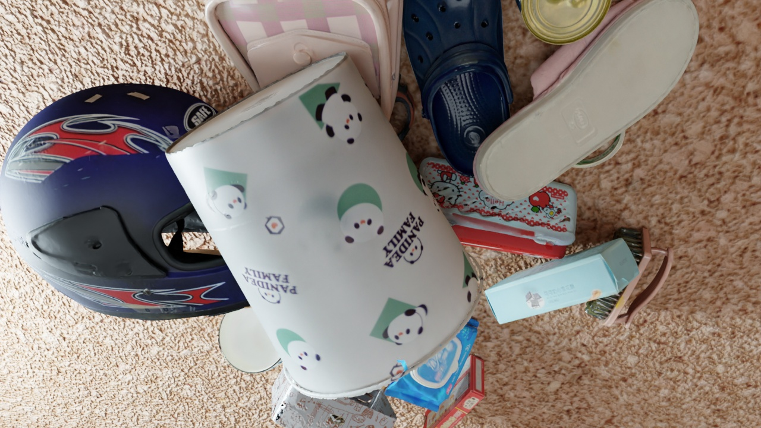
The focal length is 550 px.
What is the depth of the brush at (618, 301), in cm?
71.0
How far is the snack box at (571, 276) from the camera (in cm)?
68.2
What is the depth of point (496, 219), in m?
0.631
